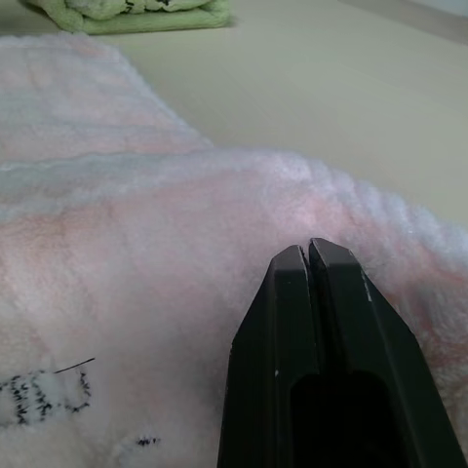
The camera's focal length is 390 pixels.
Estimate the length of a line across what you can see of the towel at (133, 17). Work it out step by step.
Real size ≈ 14.2 cm
Endpoints: (50, 17), (229, 17)
Apparent size = 229 − 50 = 179 px
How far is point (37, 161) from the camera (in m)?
0.12
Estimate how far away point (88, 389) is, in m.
0.08
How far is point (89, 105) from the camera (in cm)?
17.1
